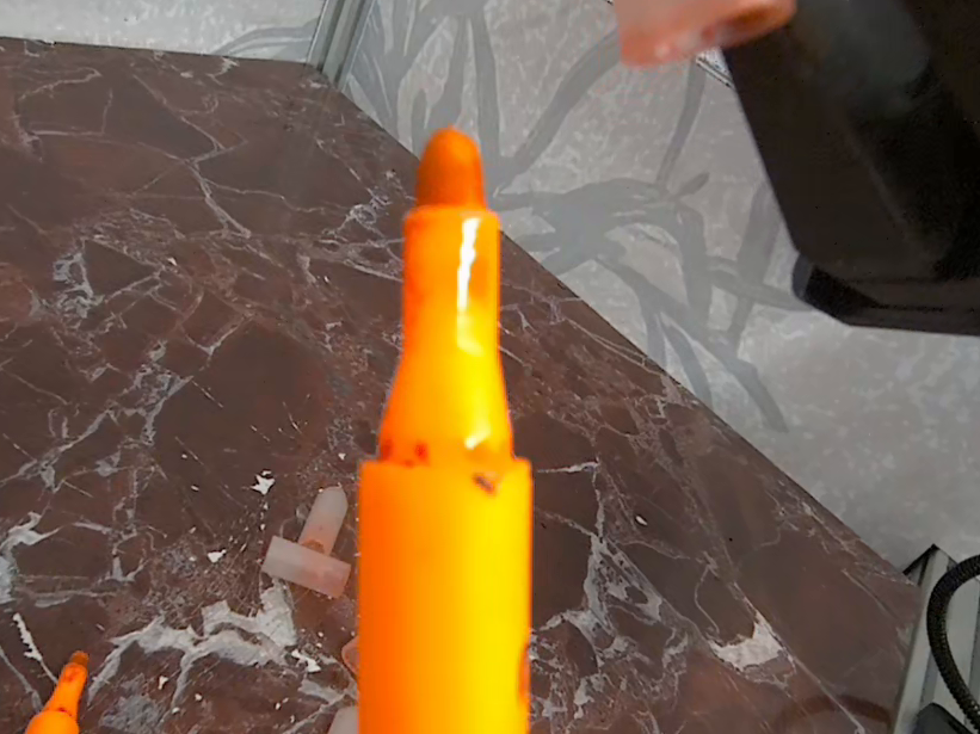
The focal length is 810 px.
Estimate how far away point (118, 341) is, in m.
0.402
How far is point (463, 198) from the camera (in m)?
0.067
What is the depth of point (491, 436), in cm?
6.2
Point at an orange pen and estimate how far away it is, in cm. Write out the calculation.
Position in the image: (443, 483)
Endpoints: (359, 653), (525, 655)
Size in the image = sqrt((525 - 359)^2 + (655 - 653)^2) = 166 px
Real size: about 1.3 cm
Distance from the camera = focal length * real size / size in the image = 810 * 1.3 / 166 = 6.3 cm
